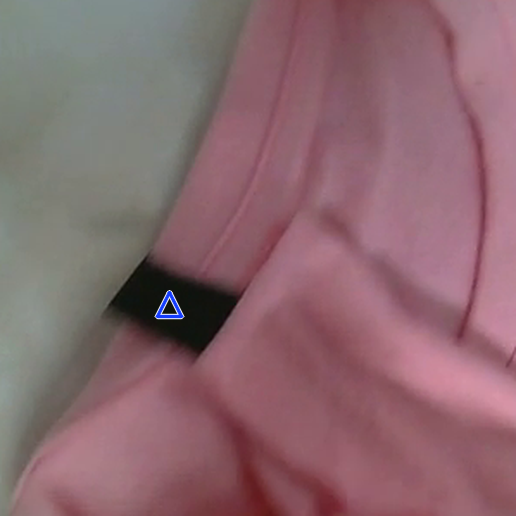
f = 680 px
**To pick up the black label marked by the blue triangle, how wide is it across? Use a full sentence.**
A gripper closing on the black label marked by the blue triangle needs an opening of about 14mm.

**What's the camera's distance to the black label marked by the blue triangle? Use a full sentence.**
The distance from the camera to the black label marked by the blue triangle comes out to 144mm.

